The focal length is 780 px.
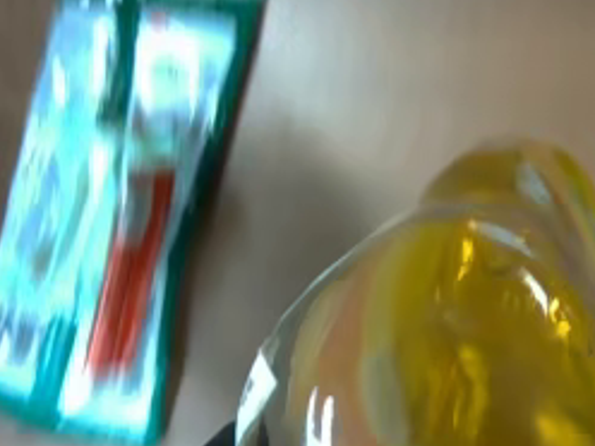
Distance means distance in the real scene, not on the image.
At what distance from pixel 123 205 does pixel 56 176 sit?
0.084 metres

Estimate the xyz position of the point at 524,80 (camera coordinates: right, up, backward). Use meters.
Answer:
(0.117, 0.073, -0.385)

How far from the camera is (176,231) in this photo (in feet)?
1.503

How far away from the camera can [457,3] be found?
1.317ft

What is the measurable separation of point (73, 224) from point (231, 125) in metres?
0.101

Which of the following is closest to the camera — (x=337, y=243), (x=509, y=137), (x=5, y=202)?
(x=509, y=137)

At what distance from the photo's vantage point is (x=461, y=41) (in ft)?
1.314

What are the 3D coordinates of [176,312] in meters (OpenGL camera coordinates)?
(-0.067, -0.052, -0.479)

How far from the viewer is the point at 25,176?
0.511 m

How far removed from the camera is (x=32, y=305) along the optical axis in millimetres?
507

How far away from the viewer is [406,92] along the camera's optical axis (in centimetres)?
41.4

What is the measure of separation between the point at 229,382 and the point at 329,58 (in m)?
0.192

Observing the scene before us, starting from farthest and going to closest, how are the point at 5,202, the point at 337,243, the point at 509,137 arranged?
the point at 5,202, the point at 337,243, the point at 509,137

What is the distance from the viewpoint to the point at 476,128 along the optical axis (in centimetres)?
39.7

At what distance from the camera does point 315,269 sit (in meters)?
0.439

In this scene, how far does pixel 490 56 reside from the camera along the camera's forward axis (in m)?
0.393

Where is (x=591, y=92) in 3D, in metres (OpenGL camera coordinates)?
(0.147, 0.065, -0.369)

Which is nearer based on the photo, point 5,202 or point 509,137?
point 509,137

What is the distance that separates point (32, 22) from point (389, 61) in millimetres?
248

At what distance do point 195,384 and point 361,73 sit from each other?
20.3cm

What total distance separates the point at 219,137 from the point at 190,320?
107 millimetres
